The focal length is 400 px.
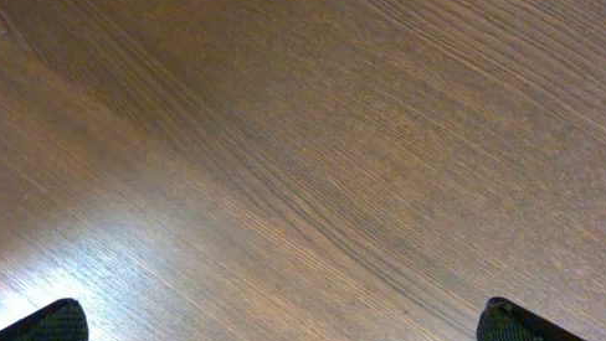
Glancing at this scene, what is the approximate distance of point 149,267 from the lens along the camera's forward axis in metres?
0.337

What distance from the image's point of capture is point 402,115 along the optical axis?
0.966 feet

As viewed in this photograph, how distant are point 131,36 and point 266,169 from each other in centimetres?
15.7

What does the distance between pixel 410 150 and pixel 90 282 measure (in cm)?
29.5

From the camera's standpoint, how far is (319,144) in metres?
0.306

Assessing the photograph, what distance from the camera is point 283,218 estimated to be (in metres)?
0.315

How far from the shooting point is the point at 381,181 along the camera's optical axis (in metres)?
0.300

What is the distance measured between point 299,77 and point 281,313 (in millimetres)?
185

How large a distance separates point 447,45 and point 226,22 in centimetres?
16.4

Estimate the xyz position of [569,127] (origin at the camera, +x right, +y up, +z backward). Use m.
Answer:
(0.179, 0.029, -0.277)

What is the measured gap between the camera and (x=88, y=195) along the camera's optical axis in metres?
0.342

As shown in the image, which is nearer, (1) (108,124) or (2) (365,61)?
(2) (365,61)

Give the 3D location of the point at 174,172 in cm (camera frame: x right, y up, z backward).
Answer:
(-10.6, -0.2, -32.7)

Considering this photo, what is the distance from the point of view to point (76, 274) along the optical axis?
1.150 ft

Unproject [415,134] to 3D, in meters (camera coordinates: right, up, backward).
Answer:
(0.081, 0.026, -0.294)

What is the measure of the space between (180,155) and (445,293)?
0.754ft

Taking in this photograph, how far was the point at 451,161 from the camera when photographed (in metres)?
0.291

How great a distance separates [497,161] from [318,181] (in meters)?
0.127

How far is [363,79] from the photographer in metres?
0.297

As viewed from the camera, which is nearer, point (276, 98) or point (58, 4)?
point (276, 98)

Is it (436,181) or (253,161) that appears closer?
(436,181)
